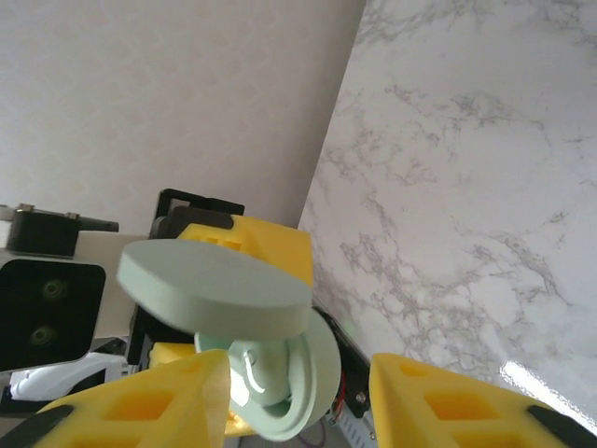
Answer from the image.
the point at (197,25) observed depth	0.614 metres
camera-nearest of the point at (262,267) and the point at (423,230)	the point at (262,267)
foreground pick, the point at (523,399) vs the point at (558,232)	the point at (523,399)
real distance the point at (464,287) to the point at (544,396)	0.123 metres
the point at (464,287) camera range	0.409 metres
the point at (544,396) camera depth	0.324 metres
